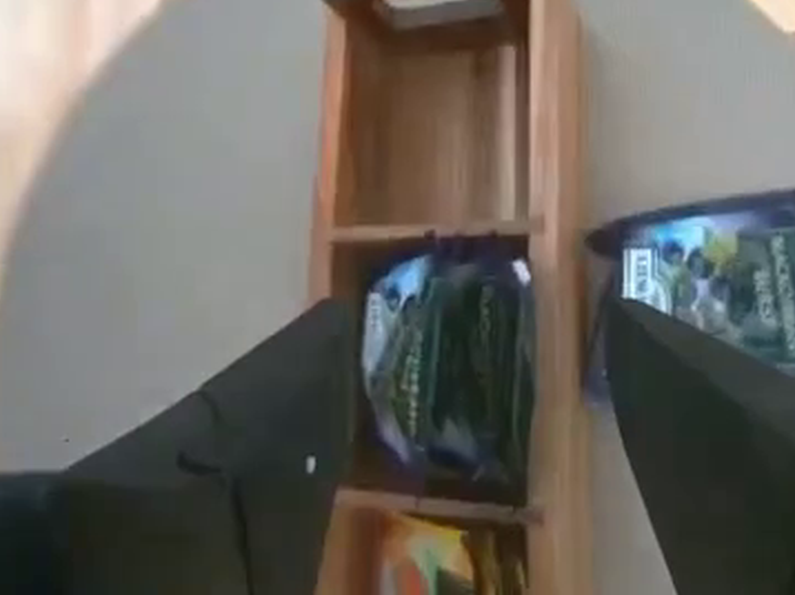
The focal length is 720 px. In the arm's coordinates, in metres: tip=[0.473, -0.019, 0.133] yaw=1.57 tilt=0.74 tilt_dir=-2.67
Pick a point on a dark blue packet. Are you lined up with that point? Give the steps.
Dark blue packet: at (725, 303)
Going straight down, the gripper lands at: (614, 376)
Gap right in the picture ~ 0.035 m
Gap up in the picture ~ 0.021 m
Picture right, in the arm's axes = (cos(yaw), sin(yaw)) = (cos(1.57), sin(1.57)) = (0.001, 1.000)
Picture up, in the arm's axes = (-sin(yaw), cos(yaw)) = (-1.000, 0.001)
Move = gap right * picture right + gap up * picture up = 0.035 * (0.001, 1.000) + 0.021 * (-1.000, 0.001) = (-0.021, 0.035) m
Target = tip + move = (0.473, -0.019) + (-0.021, 0.035) = (0.452, 0.016) m
Distance to move = sqrt((-0.021)**2 + 0.035**2) = 0.041 m
Lined up (within 0.02 m)? 0.041 >= 0.02, so no
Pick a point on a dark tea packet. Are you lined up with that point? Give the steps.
Dark tea packet: at (447, 367)
Going straight down, the gripper lands at: (614, 376)
Gap right in the picture ~ -0.038 m
Gap up in the picture ~ 0.001 m
Picture right, in the arm's axes = (cos(yaw), sin(yaw)) = (cos(1.57), sin(1.57)) = (0.001, 1.000)
Picture up, in the arm's axes = (-sin(yaw), cos(yaw)) = (-1.000, 0.001)
Move = gap right * picture right + gap up * picture up = -0.038 * (0.001, 1.000) + 0.001 * (-1.000, 0.001) = (-0.001, -0.038) m
Target = tip + move = (0.473, -0.019) + (-0.001, -0.038) = (0.472, -0.057) m
Distance to move = sqrt((-0.001)**2 + (-0.038)**2) = 0.038 m
Lined up (within 0.02 m)? 0.038 >= 0.02, so no
